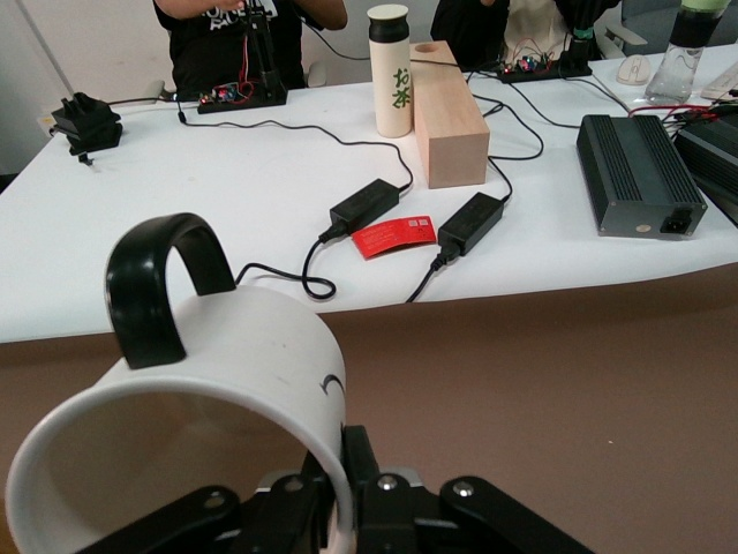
[request] Tell me if the point at (386, 42) is beyond 1 m from the camera. Yes or no?
[reply] no
[request] how far the point at (586, 454) from the point at (177, 461)
Report lengths in meters.
[reply] 0.376
[request] Depth of the point at (514, 277) from the viewer? Report lengths in meters.
[reply] 0.587
[request] is the point at (291, 180) more distant from the lens than the point at (177, 461)
Yes or no?
[reply] yes
[request] Who is nearer to the camera, the point at (99, 337) or the point at (586, 454)?
[reply] point at (586, 454)
[request] The point at (654, 447): more than 0.6 m from the lens or not? Yes or no?
[reply] no
[request] How long would a straight line from the point at (514, 277) to the point at (654, 447) be? Report lengths in meters.
[reply] 0.248
